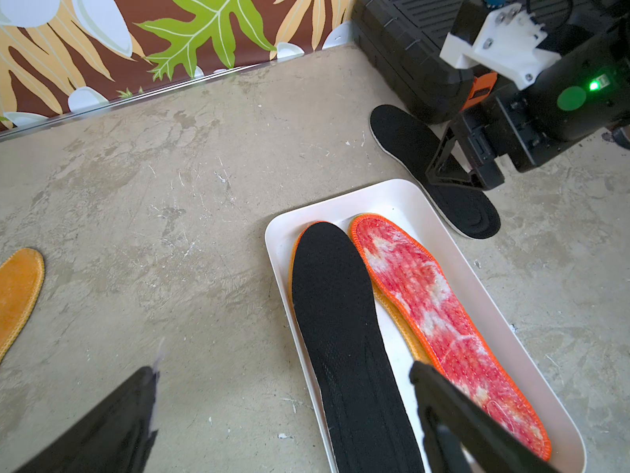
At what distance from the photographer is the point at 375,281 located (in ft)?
0.928

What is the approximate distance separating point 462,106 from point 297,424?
431 millimetres

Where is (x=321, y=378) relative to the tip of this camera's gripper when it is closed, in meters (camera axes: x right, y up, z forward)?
(0.014, -0.069, 0.142)

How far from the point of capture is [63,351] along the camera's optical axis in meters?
0.256

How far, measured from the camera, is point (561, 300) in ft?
1.021

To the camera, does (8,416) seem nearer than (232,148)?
Yes

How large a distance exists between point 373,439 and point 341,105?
419 mm

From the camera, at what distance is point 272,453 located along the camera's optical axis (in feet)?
0.769

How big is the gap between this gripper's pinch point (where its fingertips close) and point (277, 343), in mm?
189

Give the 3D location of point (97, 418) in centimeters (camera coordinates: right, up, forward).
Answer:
(-5.7, -4.5, 6.4)

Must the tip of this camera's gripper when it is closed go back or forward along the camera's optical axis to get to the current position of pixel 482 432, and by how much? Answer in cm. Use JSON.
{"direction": "back", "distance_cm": 2.5}

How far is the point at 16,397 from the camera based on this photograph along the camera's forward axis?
23.6cm

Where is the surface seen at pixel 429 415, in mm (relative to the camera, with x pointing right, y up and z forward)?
(37, -55, 93)

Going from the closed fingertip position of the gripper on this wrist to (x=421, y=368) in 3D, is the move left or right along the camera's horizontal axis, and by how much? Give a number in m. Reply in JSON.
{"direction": "right", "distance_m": 0.046}

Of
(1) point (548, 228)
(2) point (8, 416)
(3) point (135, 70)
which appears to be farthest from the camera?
(3) point (135, 70)

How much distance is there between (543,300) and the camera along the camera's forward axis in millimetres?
310

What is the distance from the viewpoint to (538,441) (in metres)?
0.237

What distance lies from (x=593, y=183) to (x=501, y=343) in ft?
0.894

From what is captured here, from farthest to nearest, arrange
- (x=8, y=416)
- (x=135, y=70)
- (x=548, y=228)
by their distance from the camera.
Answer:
(x=135, y=70) → (x=548, y=228) → (x=8, y=416)

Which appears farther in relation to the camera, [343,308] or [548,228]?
[548,228]

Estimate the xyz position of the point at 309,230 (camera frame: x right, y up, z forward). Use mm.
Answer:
(-8, 6, 289)

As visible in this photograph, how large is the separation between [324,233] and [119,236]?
0.264 m

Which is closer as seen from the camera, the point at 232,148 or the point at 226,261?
the point at 226,261

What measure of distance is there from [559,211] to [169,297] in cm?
48.5

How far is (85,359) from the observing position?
25.5 centimetres

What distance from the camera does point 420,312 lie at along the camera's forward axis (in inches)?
10.79

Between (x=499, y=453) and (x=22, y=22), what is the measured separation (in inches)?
24.04
